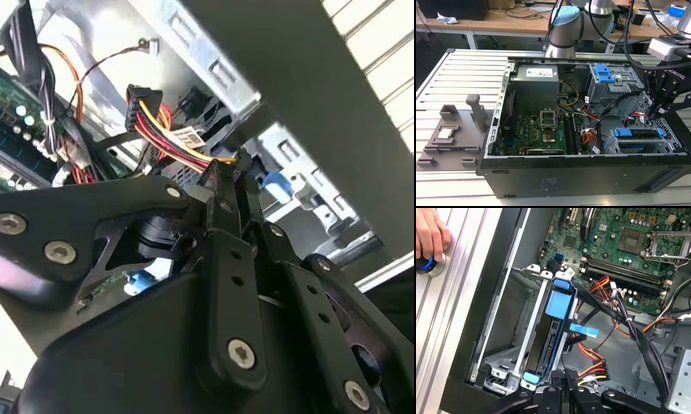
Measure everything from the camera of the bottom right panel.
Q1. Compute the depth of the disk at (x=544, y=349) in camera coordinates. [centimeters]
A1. 18.7

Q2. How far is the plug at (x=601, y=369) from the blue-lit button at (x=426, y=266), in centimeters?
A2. 39.3

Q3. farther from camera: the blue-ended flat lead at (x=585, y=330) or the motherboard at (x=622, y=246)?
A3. motherboard

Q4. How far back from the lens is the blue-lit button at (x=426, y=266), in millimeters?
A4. 354

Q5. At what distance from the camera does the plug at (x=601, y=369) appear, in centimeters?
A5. 19.6

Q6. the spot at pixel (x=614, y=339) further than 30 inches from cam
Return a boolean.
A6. False

